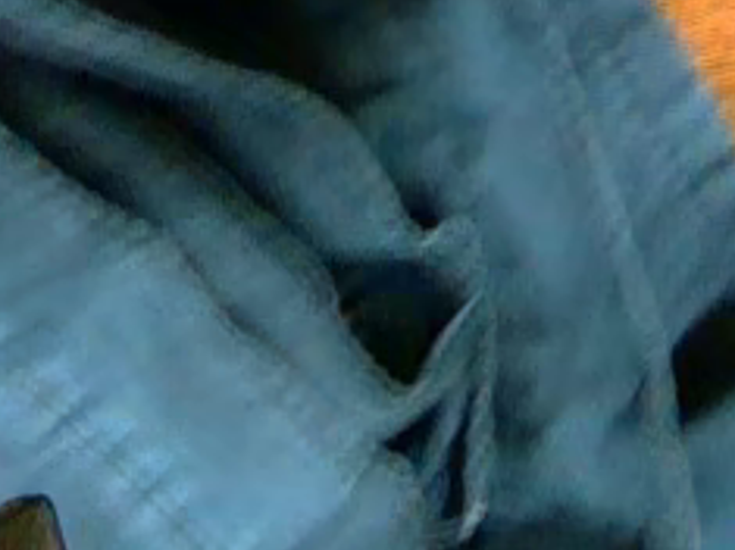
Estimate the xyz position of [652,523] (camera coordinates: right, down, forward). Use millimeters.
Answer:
(54, 47, 191)

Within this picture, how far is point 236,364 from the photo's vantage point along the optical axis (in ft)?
0.572

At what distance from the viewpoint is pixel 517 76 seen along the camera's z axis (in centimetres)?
16.0

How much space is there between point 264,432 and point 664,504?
2.95 inches

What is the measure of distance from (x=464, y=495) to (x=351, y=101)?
0.077 meters

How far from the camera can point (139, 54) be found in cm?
16.7

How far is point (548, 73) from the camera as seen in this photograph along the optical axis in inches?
6.23

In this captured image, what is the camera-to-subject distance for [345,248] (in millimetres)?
175

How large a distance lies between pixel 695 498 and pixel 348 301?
0.076m

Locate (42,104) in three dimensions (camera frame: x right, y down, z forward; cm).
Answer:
(-5.0, -2.7, 17.0)

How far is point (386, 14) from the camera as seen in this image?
0.161m

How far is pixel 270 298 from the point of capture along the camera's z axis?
0.568 feet

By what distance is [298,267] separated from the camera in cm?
17.5

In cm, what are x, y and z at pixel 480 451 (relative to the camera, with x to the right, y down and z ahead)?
(2.1, 3.2, 19.1)

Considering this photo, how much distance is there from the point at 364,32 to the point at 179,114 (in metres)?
0.033

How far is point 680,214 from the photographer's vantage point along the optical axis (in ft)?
0.535

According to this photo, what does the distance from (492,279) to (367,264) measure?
2.1cm
